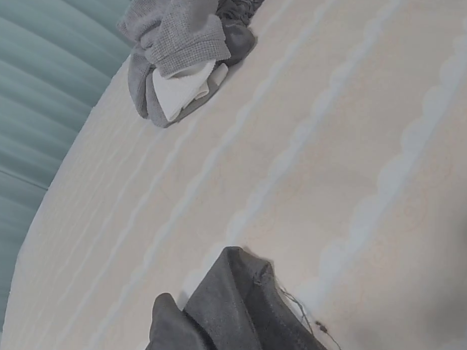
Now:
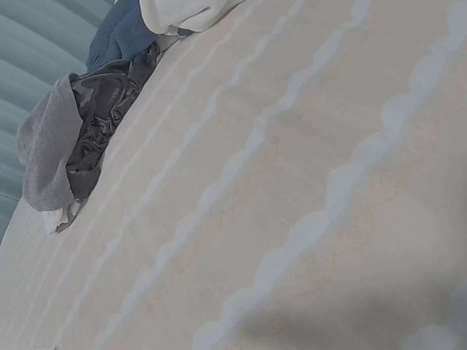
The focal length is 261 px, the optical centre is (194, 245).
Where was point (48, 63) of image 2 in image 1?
[83, 41]
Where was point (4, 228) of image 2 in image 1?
[28, 222]
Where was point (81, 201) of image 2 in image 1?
[231, 65]
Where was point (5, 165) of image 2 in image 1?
[33, 150]
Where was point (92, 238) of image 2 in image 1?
[292, 68]
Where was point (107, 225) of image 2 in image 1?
[326, 44]
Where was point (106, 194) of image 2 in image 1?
[293, 35]
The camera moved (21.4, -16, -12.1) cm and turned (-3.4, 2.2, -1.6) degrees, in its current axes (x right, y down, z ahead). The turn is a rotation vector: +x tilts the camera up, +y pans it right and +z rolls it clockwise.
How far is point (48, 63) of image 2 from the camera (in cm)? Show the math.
Same point in image 1: (83, 41)
Lens distortion: too large to triangulate
Depth by eye ~ 111.9 cm
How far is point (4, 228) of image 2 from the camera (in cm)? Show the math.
Same point in image 1: (28, 222)
Lens distortion: too large to triangulate
Depth by eye ~ 166.5 cm
